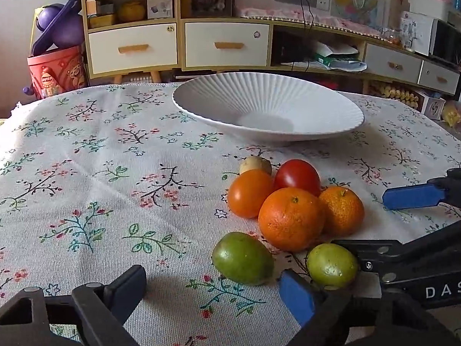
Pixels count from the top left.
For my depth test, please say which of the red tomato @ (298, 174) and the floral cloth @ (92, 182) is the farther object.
floral cloth
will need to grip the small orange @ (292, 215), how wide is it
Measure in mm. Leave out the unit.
39
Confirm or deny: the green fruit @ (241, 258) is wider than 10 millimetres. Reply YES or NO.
YES
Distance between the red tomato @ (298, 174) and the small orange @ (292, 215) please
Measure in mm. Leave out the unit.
46
